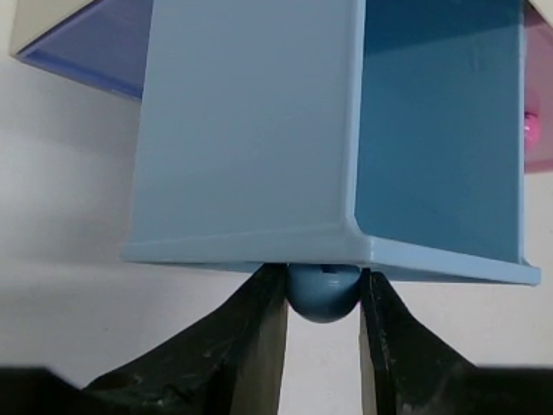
Depth estimate for the spot at pixel [134, 292], please. Measure in inches.
Close to 9.2 in.
Depth estimate for the spot at pixel [277, 203], please. Measure in inches.
Close to 4.1 in.
Depth estimate for the spot at pixel [121, 385], please. Measure in inches.
Close to 2.9 in.
Depth estimate for the spot at pixel [320, 319], please. Measure in inches.
Close to 5.5 in.
